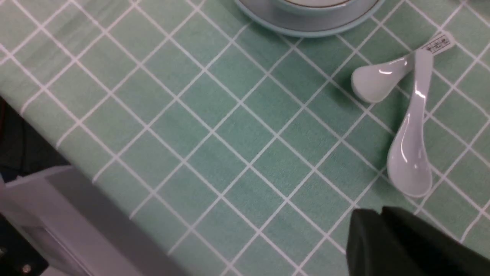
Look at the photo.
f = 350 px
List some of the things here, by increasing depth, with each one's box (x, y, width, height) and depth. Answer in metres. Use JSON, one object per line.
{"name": "white ceramic spoon", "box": [387, 49, 47, 148], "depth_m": 0.320}
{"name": "white ceramic spoon", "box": [351, 31, 104, 72], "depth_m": 0.327}
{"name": "gray saucer", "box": [235, 0, 149, 37], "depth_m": 0.331}

